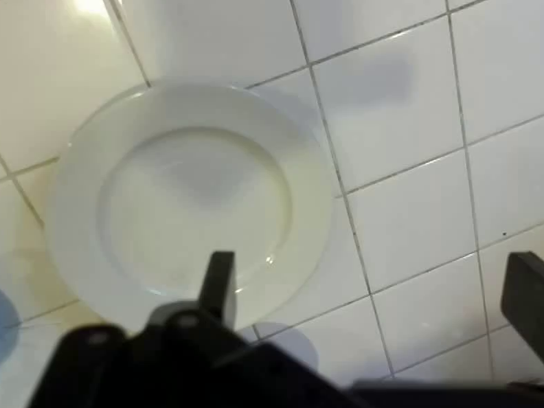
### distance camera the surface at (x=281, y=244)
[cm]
41.2cm

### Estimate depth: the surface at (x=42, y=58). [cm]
32.5cm

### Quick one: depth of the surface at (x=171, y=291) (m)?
0.406m

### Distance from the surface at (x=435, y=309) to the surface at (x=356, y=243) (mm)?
125mm

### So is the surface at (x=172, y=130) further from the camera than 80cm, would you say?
Nope

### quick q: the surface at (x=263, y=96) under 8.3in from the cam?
Nope

